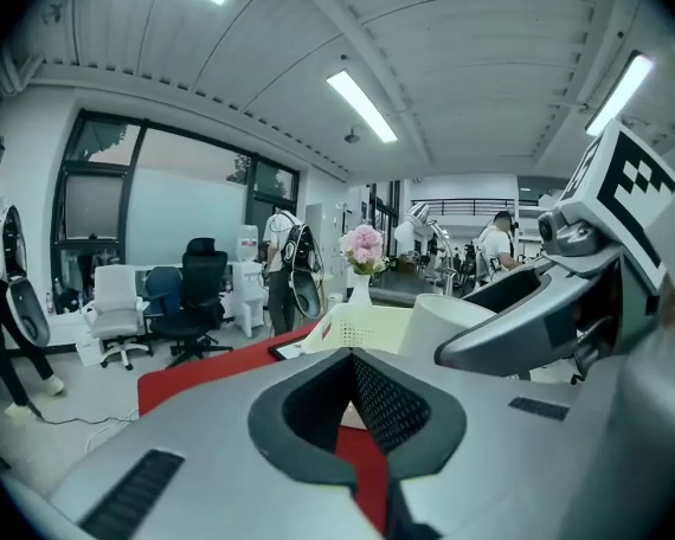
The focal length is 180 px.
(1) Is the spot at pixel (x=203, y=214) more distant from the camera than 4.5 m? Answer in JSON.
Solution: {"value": false}
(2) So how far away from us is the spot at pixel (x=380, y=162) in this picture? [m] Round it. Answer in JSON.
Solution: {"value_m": 3.2}
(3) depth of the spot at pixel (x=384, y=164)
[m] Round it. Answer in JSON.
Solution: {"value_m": 3.2}
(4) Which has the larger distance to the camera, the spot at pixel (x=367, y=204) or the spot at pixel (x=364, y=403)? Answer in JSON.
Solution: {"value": "spot at pixel (x=367, y=204)"}
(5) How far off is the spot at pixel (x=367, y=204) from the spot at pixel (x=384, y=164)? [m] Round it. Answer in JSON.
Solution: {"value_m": 1.6}
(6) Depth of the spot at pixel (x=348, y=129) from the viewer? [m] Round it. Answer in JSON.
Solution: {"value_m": 2.2}
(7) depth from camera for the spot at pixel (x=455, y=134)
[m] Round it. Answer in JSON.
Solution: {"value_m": 1.9}
